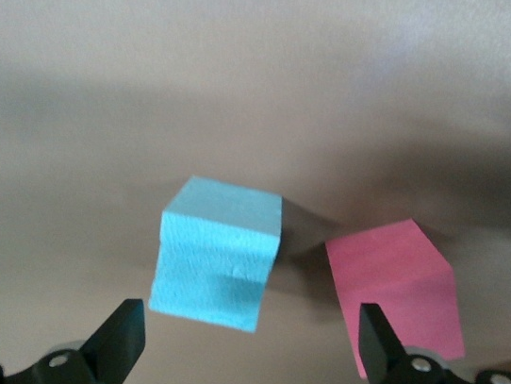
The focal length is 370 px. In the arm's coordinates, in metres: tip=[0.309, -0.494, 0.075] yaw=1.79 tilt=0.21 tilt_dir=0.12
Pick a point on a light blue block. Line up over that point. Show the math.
Light blue block: pixel (217, 265)
Going straight down, the gripper lands at: (255, 292)
Gap right in the picture: about -0.019 m
Gap up in the picture: about 0.016 m
Picture right, in the arm's axes = (cos(yaw), sin(yaw)) = (cos(1.79), sin(1.79)) = (-0.217, 0.976)
Picture up, in the arm's axes = (-sin(yaw), cos(yaw)) = (-0.976, -0.217)
Move = gap right * picture right + gap up * picture up = -0.019 * (-0.217, 0.976) + 0.016 * (-0.976, -0.217) = (-0.011, -0.022) m
New position = tip + move = (0.309, -0.494) + (-0.011, -0.022) = (0.298, -0.516) m
Length of the move = sqrt((-0.011)^2 + (-0.022)^2) = 0.025 m
Lined up to begin with (within 0.02 m)? 0.025 >= 0.02, so no
